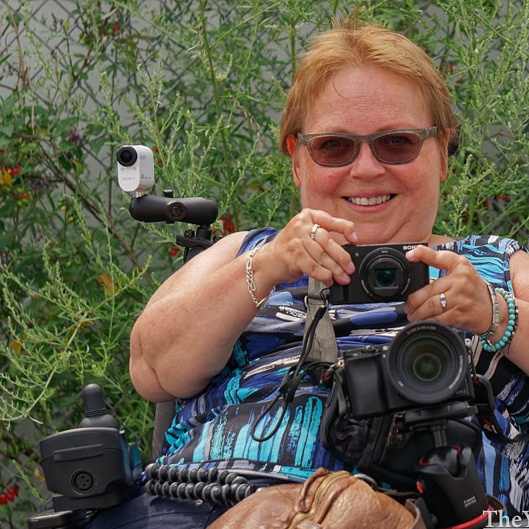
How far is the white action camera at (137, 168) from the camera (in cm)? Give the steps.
Opposite edges: (136, 144), (135, 193)
Physical size ≈ 4.9 cm
Size in the image = √((136 - 135)² + (193 - 144)²) = 49 px
Focal length ≈ 2000 px
Depth = focal length · physical size / size in the image = 2000 · 4.9 / 49 = 200.0 cm
